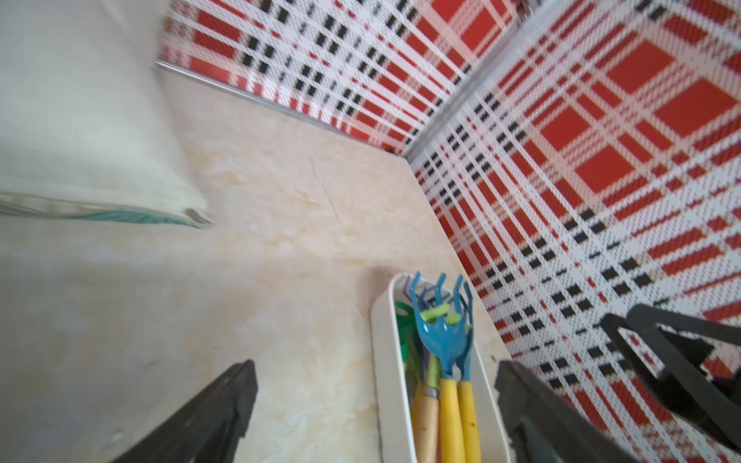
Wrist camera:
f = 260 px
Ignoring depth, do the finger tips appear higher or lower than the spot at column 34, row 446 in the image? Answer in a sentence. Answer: In the image, the finger tips appear higher than the spot at column 34, row 446.
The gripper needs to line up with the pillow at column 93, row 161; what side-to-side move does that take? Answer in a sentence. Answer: To line the gripper up with the pillow at column 93, row 161, it needs to move 0.185 m to the left.
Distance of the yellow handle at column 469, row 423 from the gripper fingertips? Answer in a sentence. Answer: The distance separating the yellow handle at column 469, row 423 from the fingertips is 0.280 m.
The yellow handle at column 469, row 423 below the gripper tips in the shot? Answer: Yes.
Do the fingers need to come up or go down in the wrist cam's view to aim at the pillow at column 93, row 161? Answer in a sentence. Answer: In this camera frame, the fingers aim at the pillow at column 93, row 161 once they move up.
